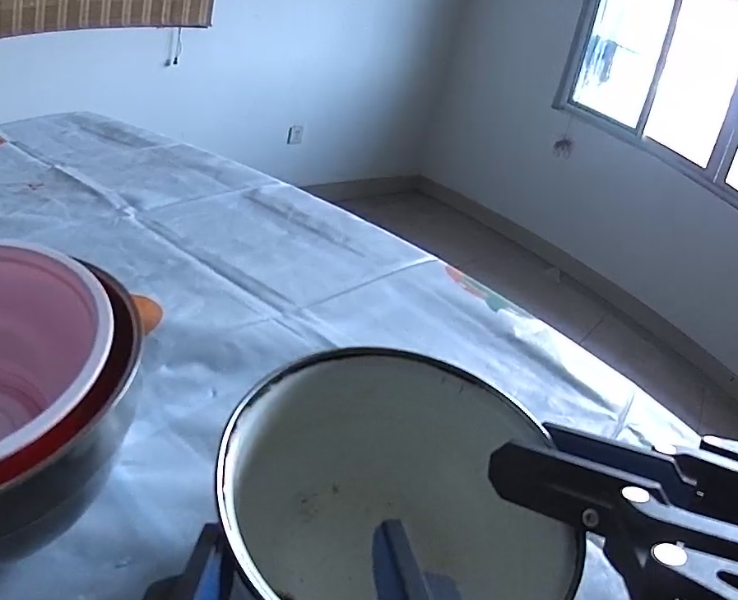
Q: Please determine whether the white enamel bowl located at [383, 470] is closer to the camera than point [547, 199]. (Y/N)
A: Y
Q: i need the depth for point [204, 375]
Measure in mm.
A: Maybe 215 mm.
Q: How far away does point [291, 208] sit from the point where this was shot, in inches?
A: Approximately 16.4 in.
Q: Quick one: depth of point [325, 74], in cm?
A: Looks like 244.0 cm.
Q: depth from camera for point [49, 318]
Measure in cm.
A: It's 14.8 cm away.
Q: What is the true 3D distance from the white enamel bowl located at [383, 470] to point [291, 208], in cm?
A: Roughly 29.3 cm in a straight line.
